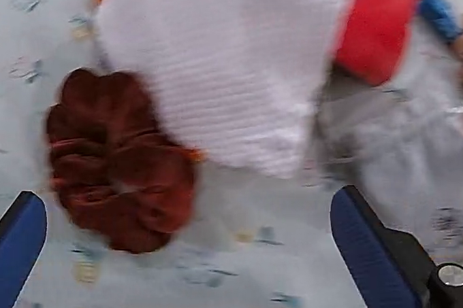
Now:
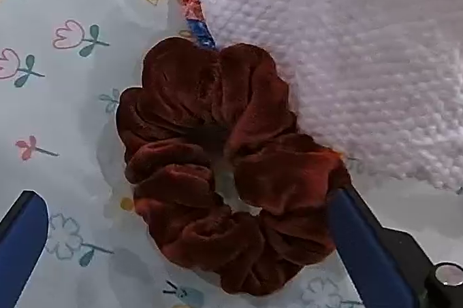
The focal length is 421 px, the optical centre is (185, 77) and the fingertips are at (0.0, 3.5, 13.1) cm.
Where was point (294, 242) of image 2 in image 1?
[157, 214]
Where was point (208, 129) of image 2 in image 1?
[99, 131]
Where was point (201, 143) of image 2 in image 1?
[98, 141]
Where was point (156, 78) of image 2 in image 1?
[67, 96]
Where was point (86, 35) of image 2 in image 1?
[32, 67]
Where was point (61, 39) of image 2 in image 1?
[15, 71]
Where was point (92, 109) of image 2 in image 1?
[33, 120]
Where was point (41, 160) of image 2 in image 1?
out of view
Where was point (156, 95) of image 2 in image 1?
[67, 108]
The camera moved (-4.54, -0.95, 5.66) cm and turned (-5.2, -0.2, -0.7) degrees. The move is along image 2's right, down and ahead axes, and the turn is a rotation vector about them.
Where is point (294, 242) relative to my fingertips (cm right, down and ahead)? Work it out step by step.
Same point in image 1: (157, 214)
Lens distortion: too large to triangulate
Depth: about 12.0 cm
Right of the camera: about 3.4 cm
Down from the camera: about 5.1 cm
From the fingertips = (right, down, depth) - fingertips = (3.4, 5.1, 12.0) - (0.0, 3.5, 13.1) = (3.4, 1.6, -1.1) cm
Would the fingertips close on that exact spot? maybe
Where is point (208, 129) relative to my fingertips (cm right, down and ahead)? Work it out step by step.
Same point in image 1: (99, 131)
Lens distortion: small
Without the rotation = (99, 131) rotated by (5.2, 0.2, 0.7) degrees = (101, 91)
Shift in x = 101 - 208 = -107 px
Pixels from centre = 101 - 185 = -84 px
Depth = (focal length * move right - pixels from centre * move ahead) / shift = (421 * (-4.54) - (-84) * 5.66) / (-107) = (-1911.34 - (-475.44)) / (-107) = -1435.9 / (-107) = 13.4 cm
Right of the camera = (x - centre x) * depth / focal length = (208 - 185) * 13.4 / 421 = 0.7 cm
Down from the camera = (y - centre y) * depth / focal length = (129 - 77) * 13.4 / 421 = 1.7 cm
From the fingertips = (right, down, depth) - fingertips = (0.7, 1.7, 13.4) - (0.0, 3.5, 13.1) = (0.7, -1.8, 0.3) cm
Would the fingertips close on that exact spot? maybe
